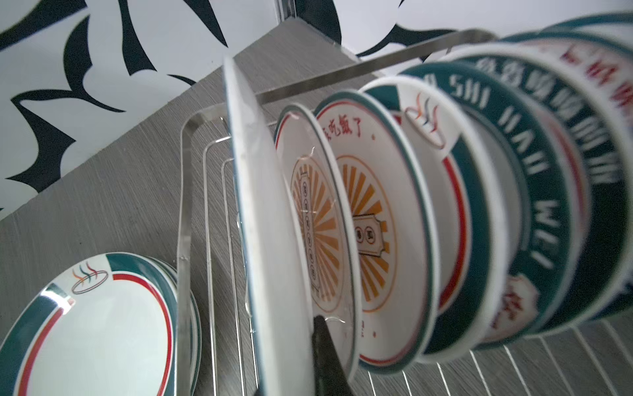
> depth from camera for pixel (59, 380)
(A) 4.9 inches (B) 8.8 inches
(B)
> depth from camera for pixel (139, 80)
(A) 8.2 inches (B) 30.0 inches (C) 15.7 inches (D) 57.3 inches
(C)
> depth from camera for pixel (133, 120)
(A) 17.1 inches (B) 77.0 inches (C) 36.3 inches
(A)
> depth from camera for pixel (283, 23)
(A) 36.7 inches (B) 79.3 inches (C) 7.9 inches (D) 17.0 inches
(D)
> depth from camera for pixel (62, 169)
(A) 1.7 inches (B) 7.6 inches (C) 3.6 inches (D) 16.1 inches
(D)
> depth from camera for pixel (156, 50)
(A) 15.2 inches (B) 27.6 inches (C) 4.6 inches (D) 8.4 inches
(A)
